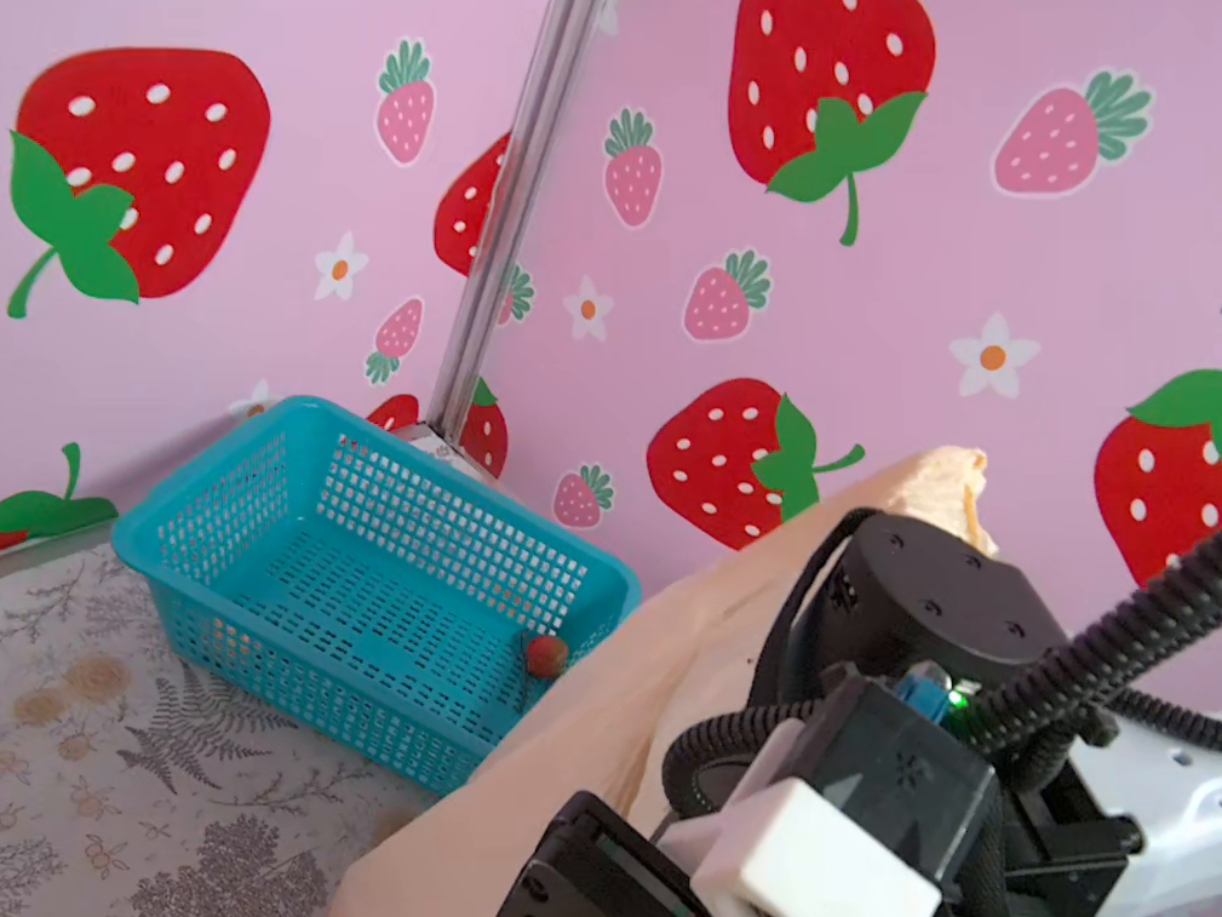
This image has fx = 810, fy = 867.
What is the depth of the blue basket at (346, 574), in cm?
69.7
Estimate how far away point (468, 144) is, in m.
0.79
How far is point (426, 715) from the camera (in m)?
0.54
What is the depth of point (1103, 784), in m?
0.28
